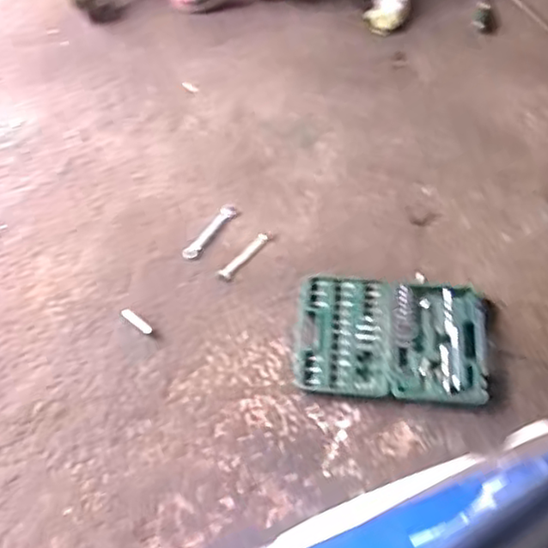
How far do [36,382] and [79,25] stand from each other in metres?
1.05

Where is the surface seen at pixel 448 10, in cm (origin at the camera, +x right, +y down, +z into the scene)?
(47.4, -71.4, 184.1)

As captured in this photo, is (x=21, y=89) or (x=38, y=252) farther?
(x=21, y=89)

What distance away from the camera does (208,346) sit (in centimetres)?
143.3

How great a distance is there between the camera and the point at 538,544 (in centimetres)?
45.9

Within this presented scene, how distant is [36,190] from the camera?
5.409ft

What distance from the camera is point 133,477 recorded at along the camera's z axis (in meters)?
1.29

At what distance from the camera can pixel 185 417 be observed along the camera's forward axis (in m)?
1.36

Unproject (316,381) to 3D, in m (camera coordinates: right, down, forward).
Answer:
(0.087, 0.222, 1.370)

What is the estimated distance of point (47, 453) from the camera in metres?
1.33

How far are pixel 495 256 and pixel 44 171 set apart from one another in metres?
1.11

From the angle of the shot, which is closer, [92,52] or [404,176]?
[404,176]

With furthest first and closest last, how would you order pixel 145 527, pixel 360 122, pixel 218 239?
pixel 360 122 > pixel 218 239 > pixel 145 527

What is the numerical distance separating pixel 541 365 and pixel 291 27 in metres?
1.12

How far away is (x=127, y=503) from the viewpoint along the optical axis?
127.3cm

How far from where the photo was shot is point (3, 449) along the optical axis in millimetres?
1335

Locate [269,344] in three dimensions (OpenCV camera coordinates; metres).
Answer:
(-0.010, 0.149, 1.416)

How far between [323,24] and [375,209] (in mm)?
611

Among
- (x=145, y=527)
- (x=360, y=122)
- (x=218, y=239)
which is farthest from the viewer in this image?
(x=360, y=122)

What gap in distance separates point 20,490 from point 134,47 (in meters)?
1.19

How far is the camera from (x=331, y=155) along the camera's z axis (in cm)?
166.9

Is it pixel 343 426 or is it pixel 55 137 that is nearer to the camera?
pixel 343 426

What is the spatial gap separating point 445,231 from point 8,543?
44.28 inches
